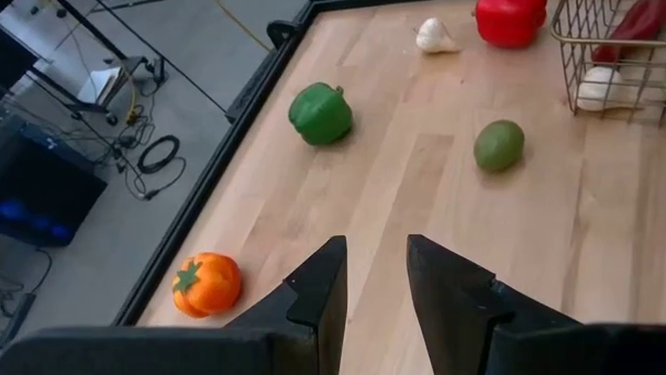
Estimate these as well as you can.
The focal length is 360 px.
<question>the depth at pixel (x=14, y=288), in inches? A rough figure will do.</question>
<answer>84 inches</answer>
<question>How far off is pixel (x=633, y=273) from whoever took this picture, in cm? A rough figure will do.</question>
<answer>30 centimeters</answer>
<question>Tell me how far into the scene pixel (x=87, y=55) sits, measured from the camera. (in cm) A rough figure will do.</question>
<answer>304 centimeters</answer>
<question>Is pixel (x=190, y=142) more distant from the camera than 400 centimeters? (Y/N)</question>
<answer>N</answer>
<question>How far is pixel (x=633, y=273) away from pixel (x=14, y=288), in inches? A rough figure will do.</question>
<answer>113 inches</answer>
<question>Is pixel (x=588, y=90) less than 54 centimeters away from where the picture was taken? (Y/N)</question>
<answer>Y</answer>
